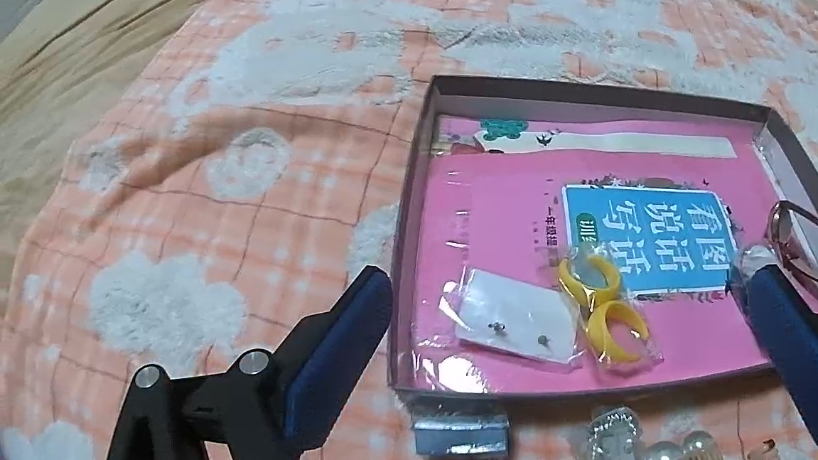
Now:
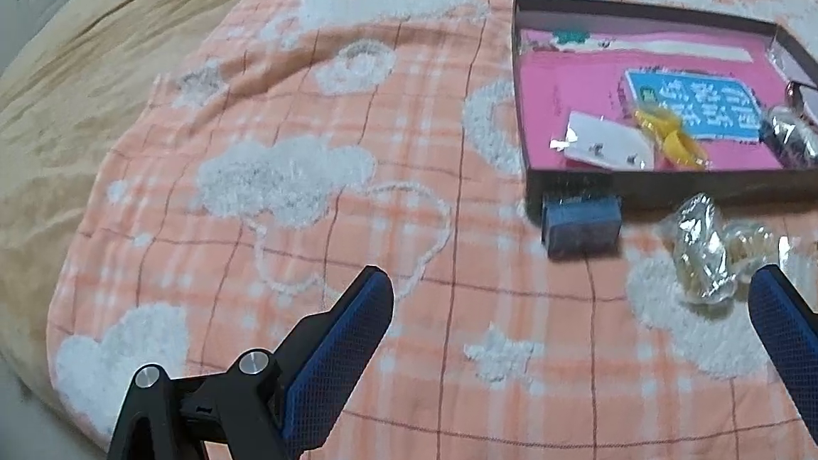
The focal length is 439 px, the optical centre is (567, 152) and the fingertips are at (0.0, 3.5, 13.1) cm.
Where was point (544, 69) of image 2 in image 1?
[458, 181]
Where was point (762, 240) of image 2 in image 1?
out of view
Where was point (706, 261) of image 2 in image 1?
out of view
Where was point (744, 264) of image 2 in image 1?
out of view
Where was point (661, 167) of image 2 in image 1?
[581, 355]
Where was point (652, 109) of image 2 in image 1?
[586, 256]
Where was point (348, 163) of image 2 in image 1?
[221, 308]
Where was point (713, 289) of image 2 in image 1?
out of view
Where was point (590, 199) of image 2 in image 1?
[469, 421]
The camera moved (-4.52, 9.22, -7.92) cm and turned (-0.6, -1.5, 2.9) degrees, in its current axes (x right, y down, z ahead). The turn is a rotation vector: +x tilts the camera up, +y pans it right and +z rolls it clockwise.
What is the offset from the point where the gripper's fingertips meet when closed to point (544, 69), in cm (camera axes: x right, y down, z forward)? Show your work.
Match in image 1: (458, 181)
Lens distortion: small
With the camera's turn undone = (458, 181) rotated by (0.6, 1.5, -2.9) degrees = (472, 181)
Shift in y = 181 - 69 = 112 px
Pixels from centre = 181 - 152 = 29 px
Depth = (focal length * move down - pixels from centre * move ahead) / shift = (439 * 9.22 - 29 * (-7.92)) / 112 = (4047.58 - (-229.68)) / 112 = 4277.26 / 112 = 38.2 cm
Right of the camera ≈ -2.1 cm
Down from the camera ≈ -7.4 cm
Offset = (right, down, depth) - fingertips = (-2.1, -7.4, 38.2) - (0.0, 3.5, 13.1) = (-2.1, -10.9, 25.1) cm
If I closed now, would that point be between the fingertips? no
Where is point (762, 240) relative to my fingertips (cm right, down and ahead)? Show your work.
Match in image 1: out of view, so can't triangulate
Estimated depth ≈ 24.7 cm
Right of the camera ≈ 12.0 cm
Down from the camera ≈ 5.4 cm
Offset = (right, down, depth) - fingertips = (12.0, 5.4, 24.7) - (0.0, 3.5, 13.1) = (12.0, 1.9, 11.6) cm
If I closed now, would that point be between the fingertips? no
